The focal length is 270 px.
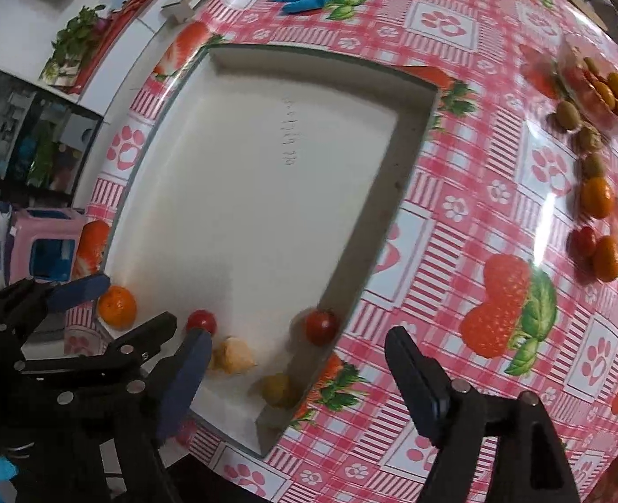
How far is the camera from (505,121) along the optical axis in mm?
163

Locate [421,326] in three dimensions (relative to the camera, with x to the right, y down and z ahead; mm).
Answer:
(78, 51, 172)

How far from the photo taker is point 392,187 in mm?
180

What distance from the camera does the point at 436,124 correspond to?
0.18 m

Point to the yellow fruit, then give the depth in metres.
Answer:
(277, 388), 0.169 metres

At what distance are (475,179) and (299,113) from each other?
5.74 inches

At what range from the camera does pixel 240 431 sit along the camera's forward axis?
17.5 cm

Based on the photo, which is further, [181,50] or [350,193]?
[181,50]

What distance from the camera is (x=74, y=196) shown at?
1.03 meters

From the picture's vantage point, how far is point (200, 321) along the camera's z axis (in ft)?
0.62

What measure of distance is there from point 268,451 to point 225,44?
34.0 cm

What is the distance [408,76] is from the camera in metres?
0.15

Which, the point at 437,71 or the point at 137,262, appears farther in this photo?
the point at 137,262

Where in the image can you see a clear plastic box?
[599,87]

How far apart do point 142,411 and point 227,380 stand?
148 millimetres

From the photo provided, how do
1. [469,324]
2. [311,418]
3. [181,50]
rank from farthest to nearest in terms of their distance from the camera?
[181,50], [311,418], [469,324]

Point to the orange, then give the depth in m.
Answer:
(117,307), 0.199 m

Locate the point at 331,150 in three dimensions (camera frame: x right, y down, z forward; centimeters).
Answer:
(1.7, -7.5, 19.1)

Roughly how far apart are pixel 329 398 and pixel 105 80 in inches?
62.57

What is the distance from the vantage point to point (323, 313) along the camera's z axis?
0.560 feet
